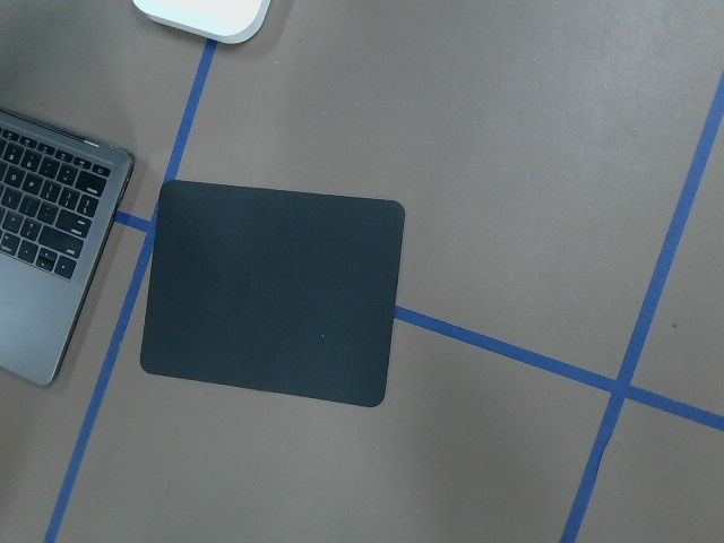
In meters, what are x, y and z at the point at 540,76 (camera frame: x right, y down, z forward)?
(0.138, -0.150, 0.403)

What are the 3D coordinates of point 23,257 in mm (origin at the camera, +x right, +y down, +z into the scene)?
(-295, -11, 452)

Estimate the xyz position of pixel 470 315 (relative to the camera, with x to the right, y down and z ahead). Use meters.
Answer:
(0.084, 0.035, 0.405)

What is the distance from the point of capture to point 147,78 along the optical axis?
0.449 meters

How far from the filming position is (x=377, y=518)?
0.411m

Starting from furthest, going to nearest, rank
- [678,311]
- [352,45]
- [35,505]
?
1. [35,505]
2. [352,45]
3. [678,311]

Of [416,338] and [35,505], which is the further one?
[35,505]

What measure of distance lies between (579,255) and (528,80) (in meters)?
0.140

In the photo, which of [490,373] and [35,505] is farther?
[35,505]

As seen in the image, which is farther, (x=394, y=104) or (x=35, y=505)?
(x=35, y=505)

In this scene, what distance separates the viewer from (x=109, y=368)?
447 mm

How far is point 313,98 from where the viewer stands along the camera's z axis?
428 millimetres

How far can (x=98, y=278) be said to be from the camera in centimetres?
45.1

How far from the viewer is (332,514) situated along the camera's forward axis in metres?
0.416

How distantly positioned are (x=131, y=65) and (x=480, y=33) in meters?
0.296

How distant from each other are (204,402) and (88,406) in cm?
10.5

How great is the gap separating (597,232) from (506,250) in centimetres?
6.9

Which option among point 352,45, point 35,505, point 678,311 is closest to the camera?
point 678,311

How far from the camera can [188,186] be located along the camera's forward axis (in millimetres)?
441

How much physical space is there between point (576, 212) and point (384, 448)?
0.236 metres

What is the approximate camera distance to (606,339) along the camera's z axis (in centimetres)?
39.1

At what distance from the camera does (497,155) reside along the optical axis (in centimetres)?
40.6

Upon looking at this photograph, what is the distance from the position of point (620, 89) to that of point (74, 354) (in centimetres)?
49.5
